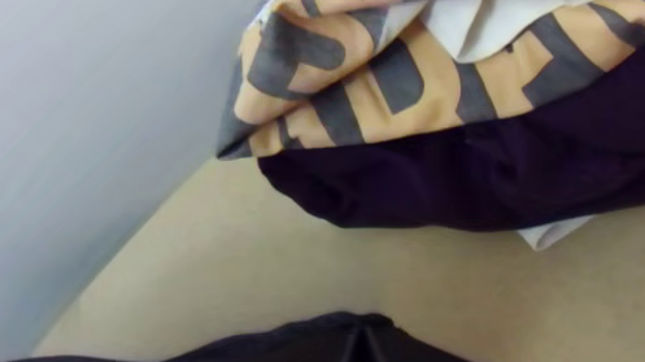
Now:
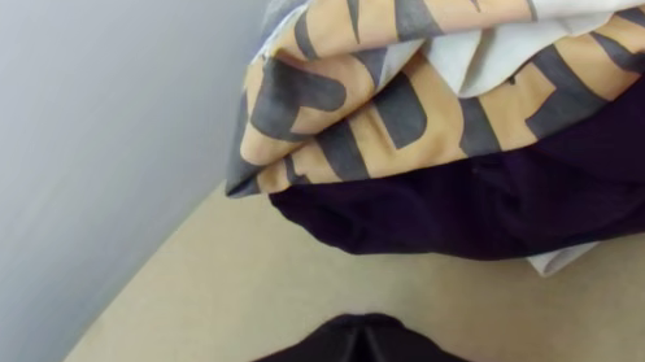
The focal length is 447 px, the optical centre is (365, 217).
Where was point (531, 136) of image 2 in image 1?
[527, 104]
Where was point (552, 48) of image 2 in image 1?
[550, 16]
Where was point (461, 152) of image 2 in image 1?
[457, 118]
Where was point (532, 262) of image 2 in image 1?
[525, 236]
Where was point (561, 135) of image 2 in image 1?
[557, 104]
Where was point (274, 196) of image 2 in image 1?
[264, 162]
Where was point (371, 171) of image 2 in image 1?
[366, 136]
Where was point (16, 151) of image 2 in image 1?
[0, 127]
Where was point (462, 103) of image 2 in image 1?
[460, 68]
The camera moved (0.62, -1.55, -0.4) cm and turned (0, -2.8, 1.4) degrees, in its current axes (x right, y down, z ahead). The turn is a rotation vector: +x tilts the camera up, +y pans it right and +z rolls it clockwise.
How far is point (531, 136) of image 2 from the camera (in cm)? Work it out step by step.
In image 1: (527, 104)
Lens distortion: too large to triangulate
Depth by eye ≈ 17.8 cm
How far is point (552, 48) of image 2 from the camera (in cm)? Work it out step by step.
In image 1: (550, 16)
Lens distortion: too large to triangulate
Depth by eye ≈ 15.1 cm
